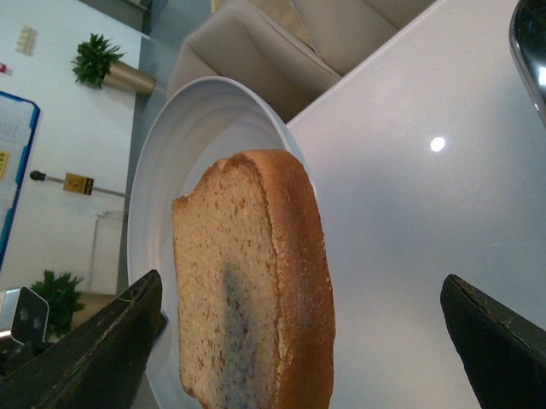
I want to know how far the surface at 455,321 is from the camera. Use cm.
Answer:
10 cm
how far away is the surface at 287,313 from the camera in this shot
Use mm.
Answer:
95 mm
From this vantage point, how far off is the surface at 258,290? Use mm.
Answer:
109 mm
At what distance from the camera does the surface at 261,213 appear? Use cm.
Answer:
11 cm
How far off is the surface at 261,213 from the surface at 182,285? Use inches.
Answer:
4 in
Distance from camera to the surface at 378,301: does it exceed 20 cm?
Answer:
Yes
